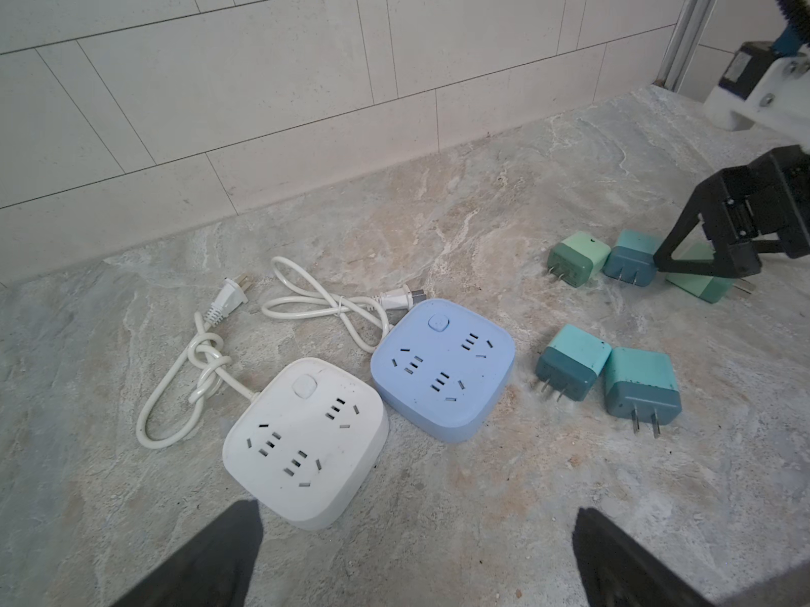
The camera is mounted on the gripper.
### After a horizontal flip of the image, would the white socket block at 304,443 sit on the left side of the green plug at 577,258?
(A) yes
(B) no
(B) no

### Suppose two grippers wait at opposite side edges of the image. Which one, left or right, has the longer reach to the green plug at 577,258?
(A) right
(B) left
(B) left

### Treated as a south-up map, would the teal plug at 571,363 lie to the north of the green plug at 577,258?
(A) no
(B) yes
(B) yes

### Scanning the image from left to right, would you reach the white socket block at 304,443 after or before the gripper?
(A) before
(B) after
(A) before

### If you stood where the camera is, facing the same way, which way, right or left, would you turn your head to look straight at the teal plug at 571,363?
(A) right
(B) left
(A) right

